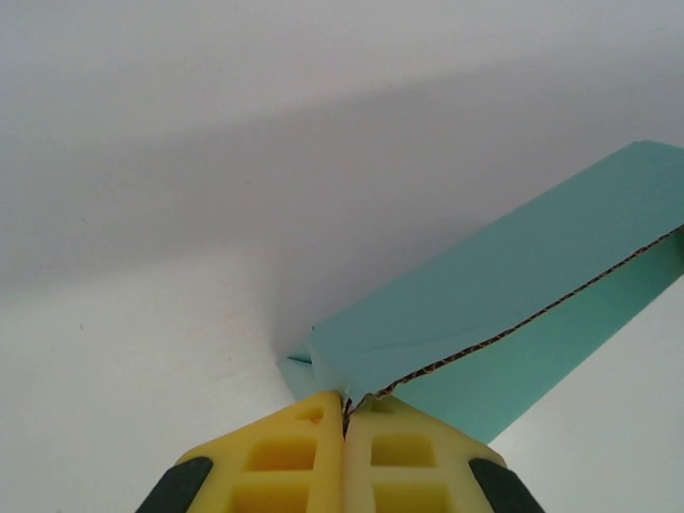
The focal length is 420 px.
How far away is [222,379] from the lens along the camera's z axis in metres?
0.20

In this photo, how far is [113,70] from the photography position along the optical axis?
20.1 cm

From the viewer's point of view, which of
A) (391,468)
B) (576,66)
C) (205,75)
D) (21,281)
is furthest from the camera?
(576,66)

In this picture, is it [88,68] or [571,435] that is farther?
[571,435]

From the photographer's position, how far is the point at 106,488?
186 mm

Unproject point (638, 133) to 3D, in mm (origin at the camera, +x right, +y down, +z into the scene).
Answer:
(210, -86, 290)

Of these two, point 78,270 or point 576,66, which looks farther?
point 576,66

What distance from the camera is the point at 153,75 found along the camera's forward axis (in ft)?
0.68

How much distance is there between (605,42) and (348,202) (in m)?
0.22

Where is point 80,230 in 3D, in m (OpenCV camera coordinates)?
(-0.119, -0.012, 0.192)

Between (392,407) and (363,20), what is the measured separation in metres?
0.23

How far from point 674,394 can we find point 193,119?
34.5 cm

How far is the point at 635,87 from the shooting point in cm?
29.3

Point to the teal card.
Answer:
(481, 310)

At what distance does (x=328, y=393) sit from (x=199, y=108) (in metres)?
0.17

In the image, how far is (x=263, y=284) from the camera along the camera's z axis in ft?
0.69

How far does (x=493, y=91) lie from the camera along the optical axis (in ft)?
0.85

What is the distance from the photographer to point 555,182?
267 mm
